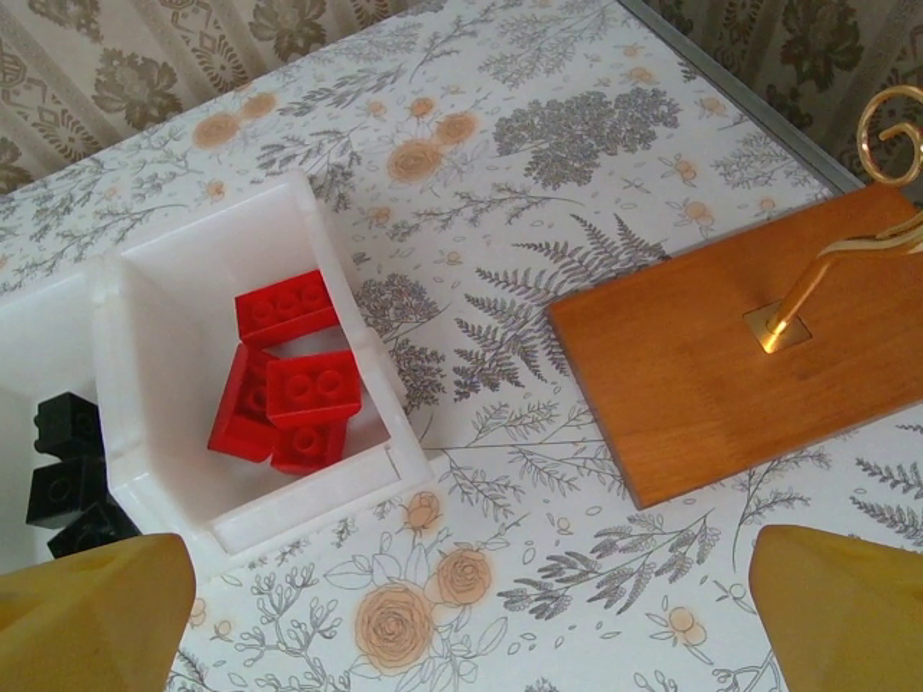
<question>Compute the depth of the orange wooden board at (694, 407) in camera coordinates. [cm]</question>
<answer>28.3 cm</answer>
<question>In the left-right direction, how far is the orange wooden board at (694, 407) from the fingers, in cm?</question>
<answer>right 11.5 cm</answer>
